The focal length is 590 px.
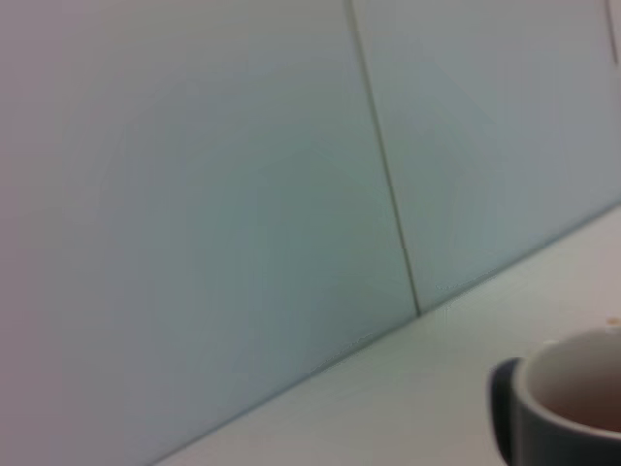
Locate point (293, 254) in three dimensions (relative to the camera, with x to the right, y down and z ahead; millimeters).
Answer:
(-10, 18, 542)

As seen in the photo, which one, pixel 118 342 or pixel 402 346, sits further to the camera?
pixel 402 346

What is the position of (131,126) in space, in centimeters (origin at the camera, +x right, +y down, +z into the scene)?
(-13.3, -8.4, 45.7)

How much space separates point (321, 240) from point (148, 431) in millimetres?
223

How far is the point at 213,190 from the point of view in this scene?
1.628 ft

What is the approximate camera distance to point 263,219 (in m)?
0.52

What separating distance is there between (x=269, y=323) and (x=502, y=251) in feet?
0.98

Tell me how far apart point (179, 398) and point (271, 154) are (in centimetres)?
22.3

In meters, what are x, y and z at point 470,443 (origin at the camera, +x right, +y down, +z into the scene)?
(0.117, 0.147, 0.421)

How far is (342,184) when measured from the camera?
560 mm

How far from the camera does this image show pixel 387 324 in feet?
1.99

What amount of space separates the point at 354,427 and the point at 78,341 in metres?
0.23

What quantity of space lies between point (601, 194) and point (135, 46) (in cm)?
59.8

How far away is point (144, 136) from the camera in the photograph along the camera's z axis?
18.22 inches

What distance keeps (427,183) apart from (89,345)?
0.36 meters

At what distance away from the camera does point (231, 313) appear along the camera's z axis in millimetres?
517

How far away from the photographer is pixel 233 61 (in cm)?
49.3

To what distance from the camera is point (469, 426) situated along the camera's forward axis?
43.9 centimetres

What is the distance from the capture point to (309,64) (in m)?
0.53

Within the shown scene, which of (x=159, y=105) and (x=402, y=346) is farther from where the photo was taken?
(x=402, y=346)
